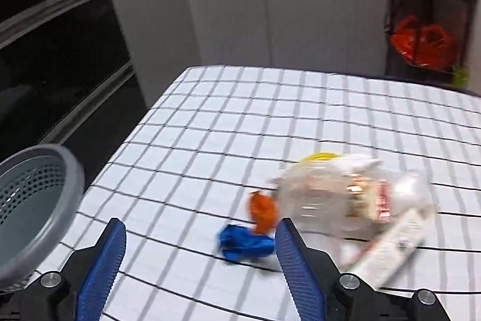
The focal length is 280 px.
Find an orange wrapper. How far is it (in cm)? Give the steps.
Location: (263, 208)
Edges: (249, 215), (278, 208)
Span in pixels = √((278 - 249)² + (215 - 208)²) = 30 px
Real span ≈ 2.9 cm
Distance = focal length × real span / span in pixels = 280 × 2.9 / 30 = 27.1 cm
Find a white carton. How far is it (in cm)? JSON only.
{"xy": [393, 250], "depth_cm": 16.8}
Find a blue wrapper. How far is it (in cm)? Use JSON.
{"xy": [242, 243], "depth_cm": 24.0}
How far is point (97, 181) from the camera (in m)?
0.372
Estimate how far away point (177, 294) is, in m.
0.235
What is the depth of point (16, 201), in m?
0.463
